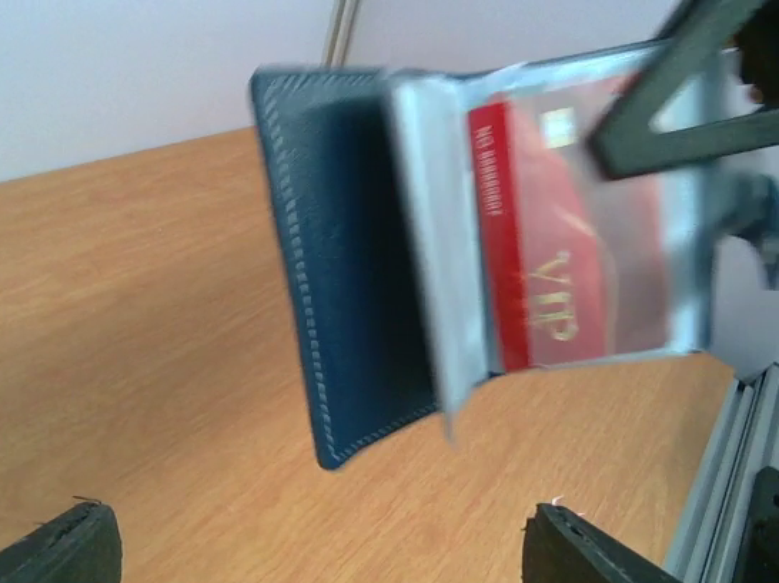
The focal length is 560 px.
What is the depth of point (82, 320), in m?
0.476
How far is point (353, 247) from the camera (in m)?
0.152
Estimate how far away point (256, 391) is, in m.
0.460
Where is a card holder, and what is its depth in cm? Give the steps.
Position in the image: (320, 117)
Opposite edges: (314, 70), (380, 438)
Size in pixels = √((380 - 314)² + (438 - 70)²) = 374 px
Actual size ≈ 10.0 cm
Distance from the camera = focal length × actual size / size in pixels = 560 × 10.0 / 374 = 15.0 cm
